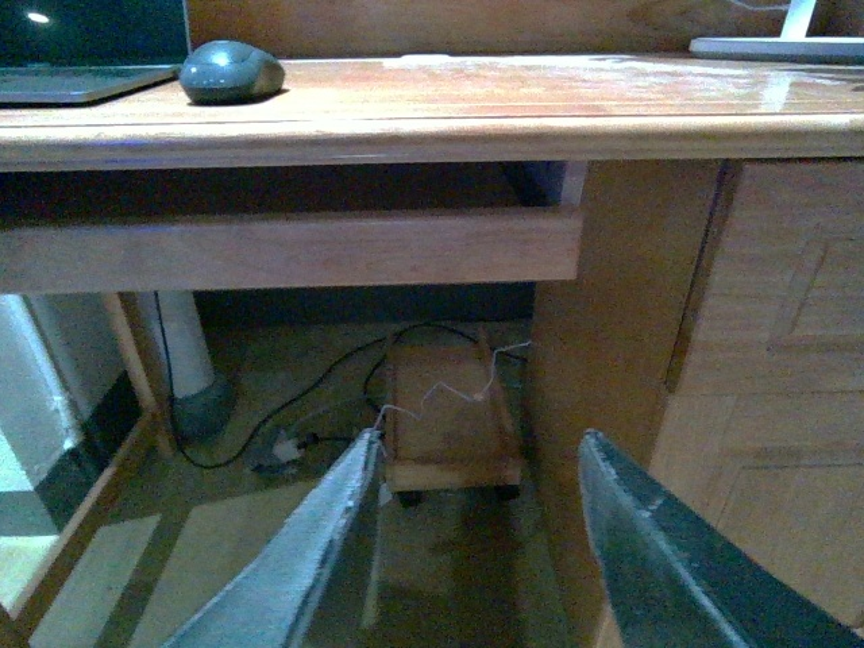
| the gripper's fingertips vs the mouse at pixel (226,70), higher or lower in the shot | lower |
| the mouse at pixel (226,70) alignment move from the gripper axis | left 15.0 centimeters / up 4.1 centimeters |
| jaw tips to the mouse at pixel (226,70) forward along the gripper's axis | 32.7 centimeters |
